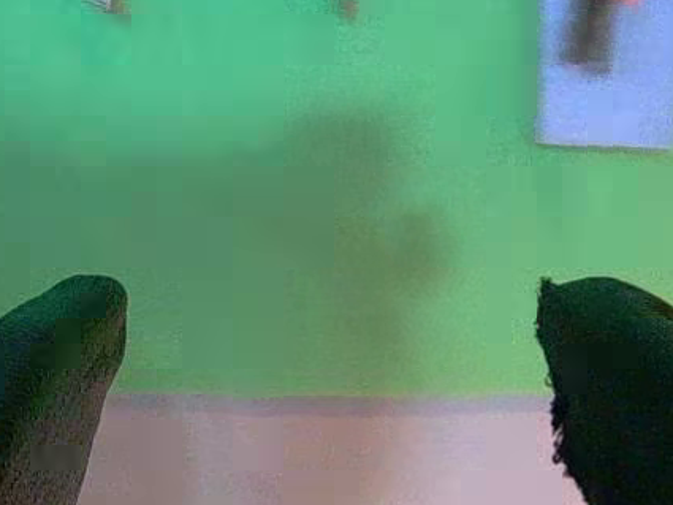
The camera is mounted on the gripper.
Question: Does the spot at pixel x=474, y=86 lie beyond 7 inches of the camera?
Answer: Yes

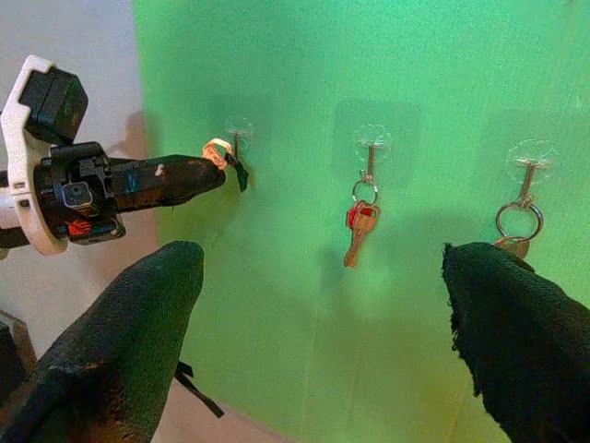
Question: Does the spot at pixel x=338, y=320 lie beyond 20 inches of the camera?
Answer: No

